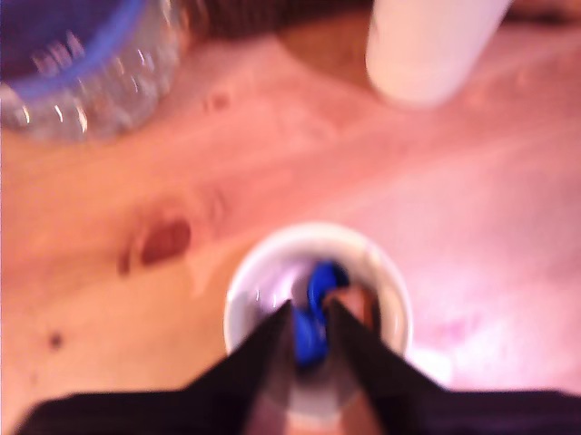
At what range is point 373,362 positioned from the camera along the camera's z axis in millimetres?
90

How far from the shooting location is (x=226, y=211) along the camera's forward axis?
29.6 centimetres

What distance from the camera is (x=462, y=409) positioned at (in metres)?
0.05

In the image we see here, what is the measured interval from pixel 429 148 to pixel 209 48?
190mm

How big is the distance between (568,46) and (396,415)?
352mm

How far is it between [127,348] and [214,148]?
0.501 feet

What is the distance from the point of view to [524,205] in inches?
11.04

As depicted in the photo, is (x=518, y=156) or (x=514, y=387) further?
(x=518, y=156)

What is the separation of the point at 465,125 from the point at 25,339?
13.44 inches

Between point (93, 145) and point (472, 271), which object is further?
point (93, 145)

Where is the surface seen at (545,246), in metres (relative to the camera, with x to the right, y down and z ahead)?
(0.167, 0.019, 0.272)

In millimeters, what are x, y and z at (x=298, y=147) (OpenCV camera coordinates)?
(6, -52, 305)

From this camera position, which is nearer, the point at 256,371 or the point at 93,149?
the point at 256,371

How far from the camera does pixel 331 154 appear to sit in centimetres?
30.2

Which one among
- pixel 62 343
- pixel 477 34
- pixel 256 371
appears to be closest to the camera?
pixel 256 371

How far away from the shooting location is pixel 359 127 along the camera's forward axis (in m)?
0.30

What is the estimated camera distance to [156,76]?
274 millimetres

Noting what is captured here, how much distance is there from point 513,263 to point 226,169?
0.677 ft

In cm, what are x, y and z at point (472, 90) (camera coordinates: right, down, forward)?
(13.5, -9.4, 30.6)

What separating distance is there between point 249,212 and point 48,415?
0.24 meters

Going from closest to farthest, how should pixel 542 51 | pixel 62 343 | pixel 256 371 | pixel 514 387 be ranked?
pixel 256 371
pixel 514 387
pixel 62 343
pixel 542 51

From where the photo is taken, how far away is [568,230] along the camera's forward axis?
0.898 feet

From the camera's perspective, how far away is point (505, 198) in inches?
11.13
